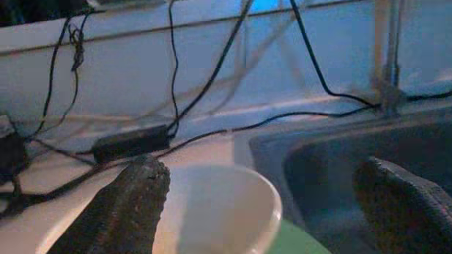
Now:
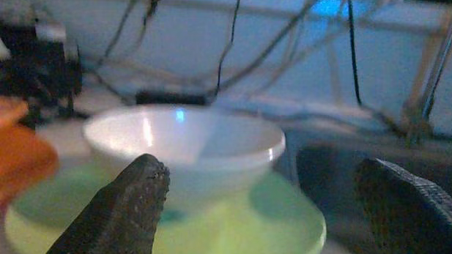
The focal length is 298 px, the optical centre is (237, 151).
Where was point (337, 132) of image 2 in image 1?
[314, 126]
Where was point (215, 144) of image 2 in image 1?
[196, 206]
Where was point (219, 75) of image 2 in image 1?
[174, 102]
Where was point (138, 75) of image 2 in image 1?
[87, 127]
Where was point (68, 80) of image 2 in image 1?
[9, 157]
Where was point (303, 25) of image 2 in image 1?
[247, 26]
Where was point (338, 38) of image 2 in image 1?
[288, 28]
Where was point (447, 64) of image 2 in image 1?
[401, 26]
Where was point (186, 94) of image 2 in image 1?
[146, 132]
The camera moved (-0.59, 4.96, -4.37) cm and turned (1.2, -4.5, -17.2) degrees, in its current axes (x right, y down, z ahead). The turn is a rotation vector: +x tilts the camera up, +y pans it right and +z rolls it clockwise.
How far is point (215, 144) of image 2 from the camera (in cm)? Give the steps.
In image 1: (196, 206)
Lens distortion: small
With the camera's turn undone = (196, 206) rotated by (-1.2, 4.5, 17.2) degrees = (204, 201)
Disparity in y = 201 - 144 = 57 px
Pixels from centre = 201 - 151 = 50 px
Depth = (focal length * move down - pixels from centre * move ahead) / disparity = (298 * 4.96 - 50 * (-4.37)) / 57 = (1478.08 - (-218.5)) / 57 = 1696.58 / 57 = 29.8 cm
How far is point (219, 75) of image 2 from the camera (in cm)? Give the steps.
In image 1: (174, 102)
Lens distortion: small
With the camera's turn undone = (174, 102) rotated by (-1.2, 4.5, 17.2) degrees = (214, 96)
Disparity in y = 96 - 75 = 21 px
Pixels from centre = 96 - 151 = -55 px
Depth = (focal length * move down - pixels from centre * move ahead) / disparity = (298 * 4.96 - (-55) * (-4.37)) / 21 = (1478.08 - 240.35) / 21 = 1237.73 / 21 = 58.9 cm
